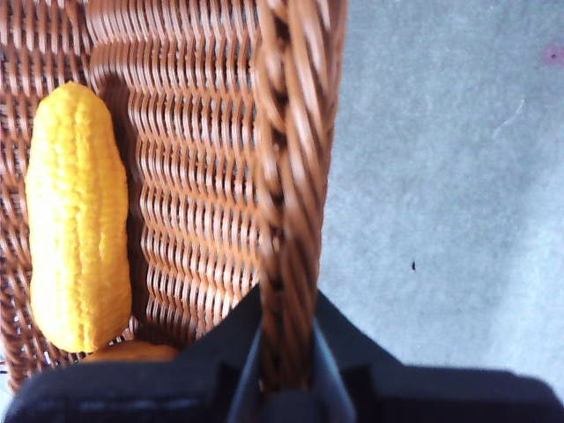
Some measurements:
Q1. Distance, the spot at (340, 276) to the yellow lumpy vegetable near (77, 221)? Reply in plain English.
A1. Going straight from the spot at (340, 276) to the yellow lumpy vegetable near (77, 221) covers 6.7 inches.

Q2. Of the wicker basket near (291, 175) and the yellow lumpy vegetable near (77, 221), which lies nearer to the camera? Reply in plain English.
A2. Comparing the wicker basket near (291, 175) and the yellow lumpy vegetable near (77, 221), the smaller distance from the camera belongs to the wicker basket.

Q3. What's the depth to the spot at (528, 199)? Reply in plain English.
A3. Measured from the camera, the spot at (528, 199) is 8.7 inches away.

Q4. Which object lies further away from the lens, the spot at (66, 17) or the spot at (293, 332)? Reply in plain English.
A4. Comparing how far the spot at (66, 17) and the spot at (293, 332) are from the camera, the farther is the spot at (66, 17).

Q5. Tell me the distance between the camera and the spot at (340, 276). Reply in plain English.
A5. The camera is separated from the spot at (340, 276) by 10.9 inches.

Q6. what is distance of the spot at (421, 259) to the camera
Reply in plain English.
A6. From the lens, the spot at (421, 259) is about 9.9 inches away.

Q7. please estimate depth for the spot at (285, 110)
Reply in plain English.
A7. The spot at (285, 110) appears at a camera distance of 3.5 inches.

Q8. In this photo, does the spot at (204, 61) lie less than 11 inches from the point the shot was taken from?
A8. yes

